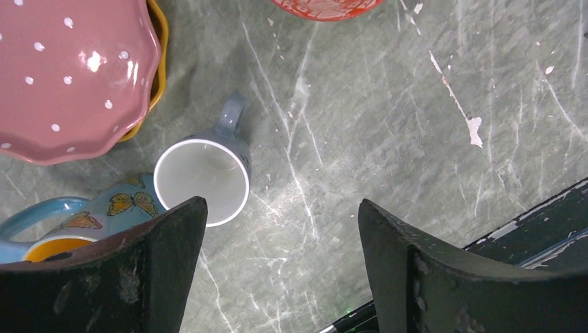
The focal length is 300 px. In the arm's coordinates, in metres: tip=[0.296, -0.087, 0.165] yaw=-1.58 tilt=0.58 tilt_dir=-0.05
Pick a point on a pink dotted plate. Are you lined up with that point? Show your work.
Pink dotted plate: at (69, 76)
Spot straight below the gripper: (283, 138)
Gap right in the image ~ -0.175 m
Gap up in the image ~ 0.056 m
Image right, in the arm's axes = (cos(yaw), sin(yaw)) = (cos(-1.58), sin(-1.58)) = (-0.009, -1.000)
Image up, in the arm's axes = (-sin(yaw), cos(yaw)) = (1.000, -0.009)
Move = gap right * image right + gap up * image up = -0.175 * (-0.009, -1.000) + 0.056 * (1.000, -0.009) = (0.058, 0.174) m
Target = tip + move = (0.296, -0.087) + (0.058, 0.174) = (0.354, 0.087) m
Distance to move = sqrt(0.058**2 + 0.174**2) = 0.183 m
Lined up (within 0.02 m)? 0.183 >= 0.02, so no
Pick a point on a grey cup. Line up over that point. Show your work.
Grey cup: at (202, 180)
Spot straight below the gripper: (283, 138)
Gap right in the image ~ -0.074 m
Gap up in the image ~ -0.035 m
Image right, in the arm's axes = (cos(yaw), sin(yaw)) = (cos(-1.58), sin(-1.58)) = (-0.009, -1.000)
Image up, in the arm's axes = (-sin(yaw), cos(yaw)) = (1.000, -0.009)
Move = gap right * image right + gap up * image up = -0.074 * (-0.009, -1.000) + (-0.035) * (1.000, -0.009) = (-0.034, 0.074) m
Target = tip + move = (0.296, -0.087) + (-0.034, 0.074) = (0.262, -0.013) m
Distance to move = sqrt((-0.034)**2 + 0.074**2) = 0.081 m
Lined up to begin with (within 0.02 m)? 0.081 >= 0.02, so no
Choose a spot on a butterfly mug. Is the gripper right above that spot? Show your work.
Butterfly mug: at (83, 222)
Spot straight below the gripper: (283, 138)
Gap right in the image ~ -0.142 m
Gap up in the image ~ -0.041 m
Image right, in the arm's axes = (cos(yaw), sin(yaw)) = (cos(-1.58), sin(-1.58)) = (-0.009, -1.000)
Image up, in the arm's axes = (-sin(yaw), cos(yaw)) = (1.000, -0.009)
Move = gap right * image right + gap up * image up = -0.142 * (-0.009, -1.000) + (-0.041) * (1.000, -0.009) = (-0.040, 0.142) m
Target = tip + move = (0.296, -0.087) + (-0.040, 0.142) = (0.256, 0.055) m
Distance to move = sqrt((-0.040)**2 + 0.142**2) = 0.148 m
Lined up (within 0.02 m)? 0.148 >= 0.02, so no
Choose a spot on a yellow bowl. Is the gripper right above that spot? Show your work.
Yellow bowl: at (158, 41)
Spot straight below the gripper: (283, 138)
Gap right in the image ~ -0.096 m
Gap up in the image ~ 0.083 m
Image right, in the arm's axes = (cos(yaw), sin(yaw)) = (cos(-1.58), sin(-1.58)) = (-0.009, -1.000)
Image up, in the arm's axes = (-sin(yaw), cos(yaw)) = (1.000, -0.009)
Move = gap right * image right + gap up * image up = -0.096 * (-0.009, -1.000) + 0.083 * (1.000, -0.009) = (0.084, 0.095) m
Target = tip + move = (0.296, -0.087) + (0.084, 0.095) = (0.380, 0.008) m
Distance to move = sqrt(0.084**2 + 0.095**2) = 0.127 m
Lined up (within 0.02 m)? 0.127 >= 0.02, so no
